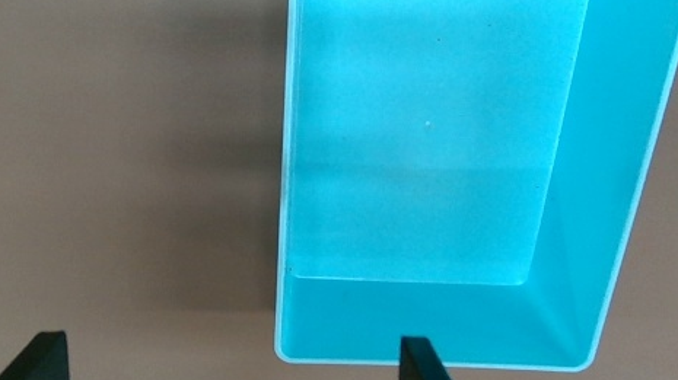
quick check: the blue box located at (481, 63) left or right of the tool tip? right
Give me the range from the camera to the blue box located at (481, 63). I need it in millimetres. approx. 446 millimetres
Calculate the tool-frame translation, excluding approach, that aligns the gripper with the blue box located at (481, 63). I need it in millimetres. 176 millimetres to the right / 91 millimetres up
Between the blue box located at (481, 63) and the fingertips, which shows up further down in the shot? the fingertips
